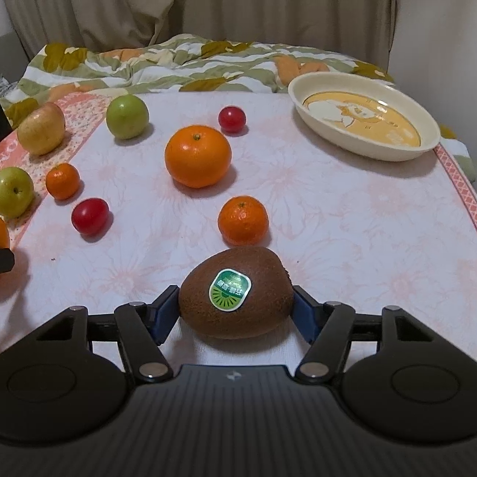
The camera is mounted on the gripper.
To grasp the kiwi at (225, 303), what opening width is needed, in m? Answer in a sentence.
To fit around the kiwi at (225, 303), the fingers should spread 0.06 m.
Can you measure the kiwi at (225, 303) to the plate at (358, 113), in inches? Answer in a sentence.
A string stretched from the kiwi at (225, 303) to the plate at (358, 113) would measure 13 in.
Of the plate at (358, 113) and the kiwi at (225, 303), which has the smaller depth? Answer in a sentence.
Measured from the camera, the closer of the plate at (358, 113) and the kiwi at (225, 303) is the kiwi.
